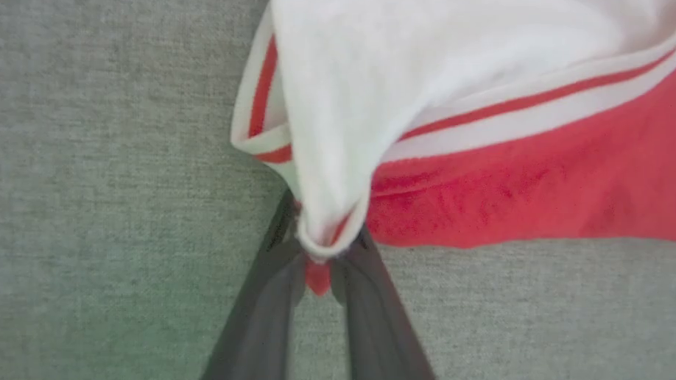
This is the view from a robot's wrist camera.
How far off is point x=103, y=367 from the garment at x=496, y=29?
A: 54 mm B: 88 mm C: 33 mm D: 145 mm
D
How far off is point x=672, y=280 from point x=609, y=270?
A: 58 mm B: 17 mm C: 31 mm D: 108 mm
C
How far off is point x=542, y=328 from point x=398, y=253?
A: 201 mm B: 62 mm C: 364 mm D: 111 mm
B
How far off is point x=252, y=16 from point x=326, y=370?
A: 166 mm B: 108 mm
B
The garment at x=496, y=29 vs point x=609, y=270: is the first one nearer the camera?
A: No B: Yes
B
What's the distance from my viewpoint to point x=672, y=280?
A: 202 mm B: 139 mm
B
